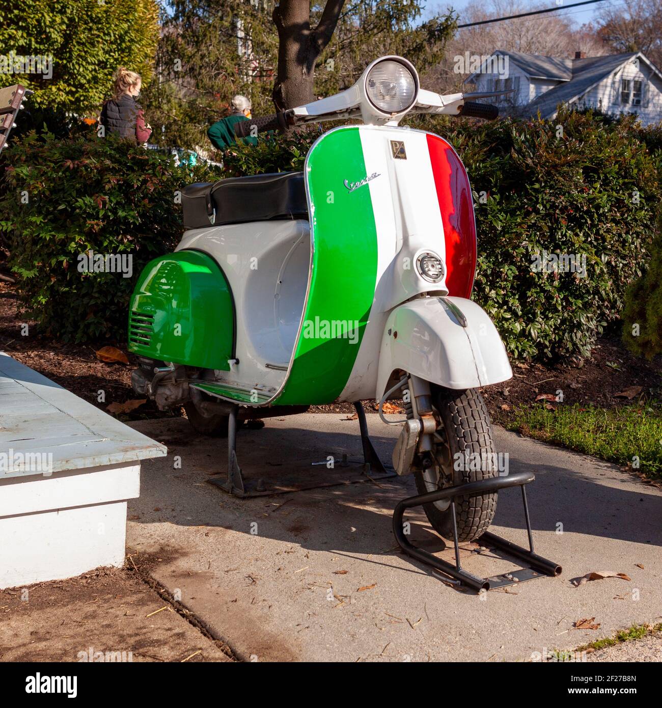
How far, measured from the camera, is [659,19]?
43.1m

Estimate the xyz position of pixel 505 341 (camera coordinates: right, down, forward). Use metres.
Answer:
(1.30, -0.10, 5.56)

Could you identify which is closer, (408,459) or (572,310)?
(408,459)

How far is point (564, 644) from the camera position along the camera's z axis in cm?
228

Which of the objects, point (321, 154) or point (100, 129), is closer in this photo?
point (321, 154)

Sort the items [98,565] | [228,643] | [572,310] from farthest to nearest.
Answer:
[572,310] > [98,565] > [228,643]

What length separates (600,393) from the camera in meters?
5.70

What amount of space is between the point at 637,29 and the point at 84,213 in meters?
47.8

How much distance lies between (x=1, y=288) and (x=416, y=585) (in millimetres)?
6924

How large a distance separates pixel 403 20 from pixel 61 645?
14361 millimetres

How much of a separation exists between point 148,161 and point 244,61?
1101 centimetres

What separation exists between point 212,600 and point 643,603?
4.85ft

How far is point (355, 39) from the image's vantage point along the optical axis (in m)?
14.7

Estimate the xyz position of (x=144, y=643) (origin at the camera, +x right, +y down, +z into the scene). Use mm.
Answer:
(-562, 872, 2258)

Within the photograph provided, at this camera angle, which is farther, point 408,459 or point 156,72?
point 156,72

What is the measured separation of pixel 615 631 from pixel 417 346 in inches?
45.5

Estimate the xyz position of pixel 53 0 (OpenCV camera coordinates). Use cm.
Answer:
(-455, -579, 1229)

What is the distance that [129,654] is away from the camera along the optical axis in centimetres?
220

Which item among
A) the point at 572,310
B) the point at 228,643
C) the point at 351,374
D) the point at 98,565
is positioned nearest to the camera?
the point at 228,643

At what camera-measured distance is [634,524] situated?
10.9 feet

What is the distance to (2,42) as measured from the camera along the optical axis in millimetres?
12070

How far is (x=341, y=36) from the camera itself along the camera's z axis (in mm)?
15281

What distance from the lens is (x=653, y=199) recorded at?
19.8 ft
